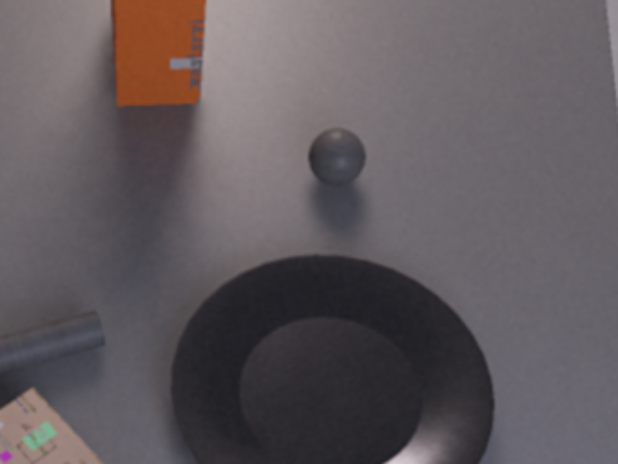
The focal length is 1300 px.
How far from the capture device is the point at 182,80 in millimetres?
996

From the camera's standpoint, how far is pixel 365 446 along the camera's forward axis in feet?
2.767

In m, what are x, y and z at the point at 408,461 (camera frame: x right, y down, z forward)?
(0.064, 0.148, 0.837)

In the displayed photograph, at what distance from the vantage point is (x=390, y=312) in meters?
0.904

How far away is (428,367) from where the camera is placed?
88.3 cm

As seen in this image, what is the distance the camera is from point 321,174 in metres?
0.960

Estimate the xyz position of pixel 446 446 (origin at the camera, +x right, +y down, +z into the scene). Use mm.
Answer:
(89, 139, 842)

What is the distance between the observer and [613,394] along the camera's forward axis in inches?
35.22

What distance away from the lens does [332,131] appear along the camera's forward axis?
96.0cm

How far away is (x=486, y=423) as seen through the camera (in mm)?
851

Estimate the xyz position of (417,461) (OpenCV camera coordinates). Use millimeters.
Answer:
(70, 148, 836)

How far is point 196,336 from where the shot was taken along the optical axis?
0.869 metres
